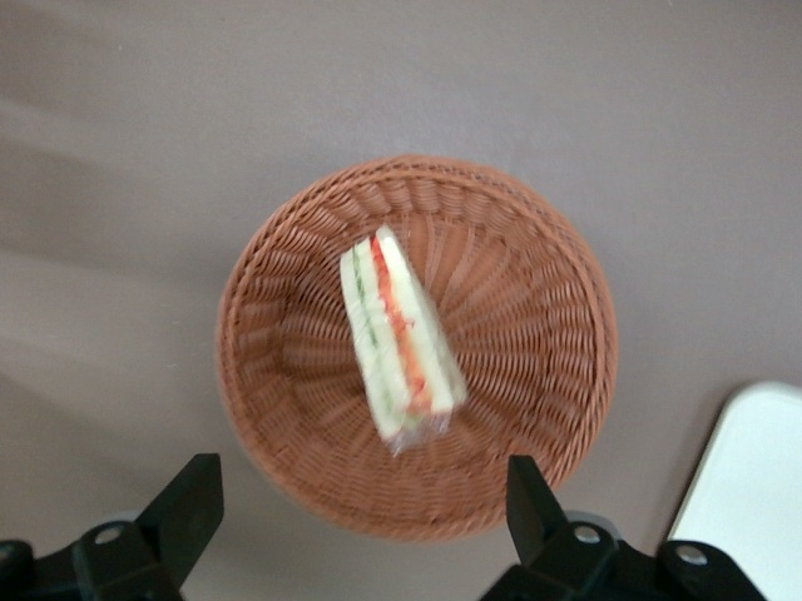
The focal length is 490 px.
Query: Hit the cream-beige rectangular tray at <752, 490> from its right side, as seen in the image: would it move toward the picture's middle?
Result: Yes
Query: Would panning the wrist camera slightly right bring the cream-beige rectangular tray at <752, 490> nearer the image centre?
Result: Yes
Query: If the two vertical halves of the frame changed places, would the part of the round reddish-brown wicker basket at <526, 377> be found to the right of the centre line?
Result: No
